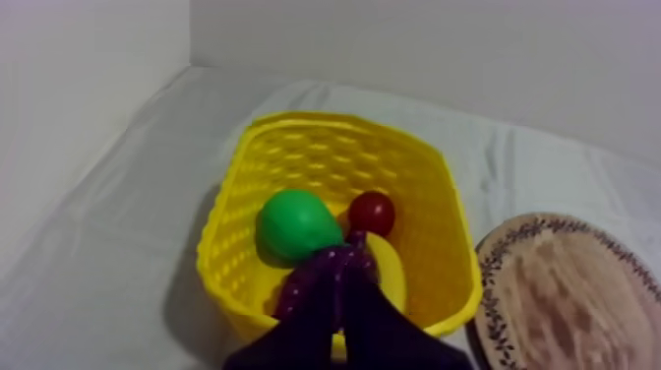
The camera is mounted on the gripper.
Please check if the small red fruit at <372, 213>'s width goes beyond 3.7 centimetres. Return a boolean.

true

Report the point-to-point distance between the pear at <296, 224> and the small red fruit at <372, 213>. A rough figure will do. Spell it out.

nine centimetres

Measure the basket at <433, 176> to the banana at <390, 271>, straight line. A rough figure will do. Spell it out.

nine centimetres

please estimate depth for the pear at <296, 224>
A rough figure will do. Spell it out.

thirty-three centimetres

